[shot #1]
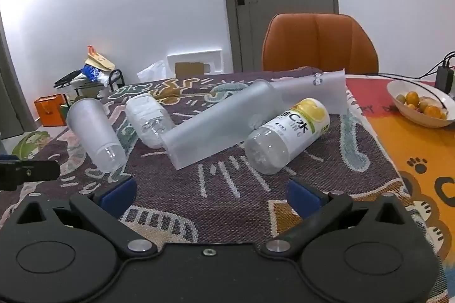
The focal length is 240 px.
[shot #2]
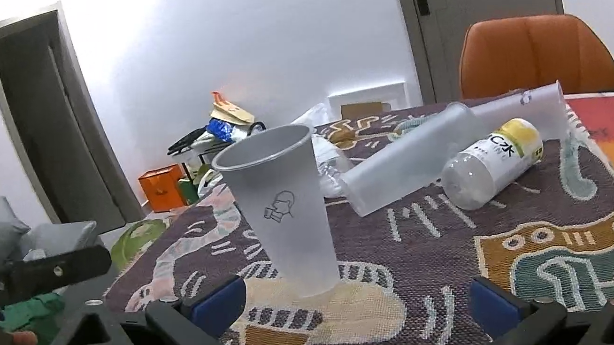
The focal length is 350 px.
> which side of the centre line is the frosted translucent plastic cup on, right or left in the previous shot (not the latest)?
left
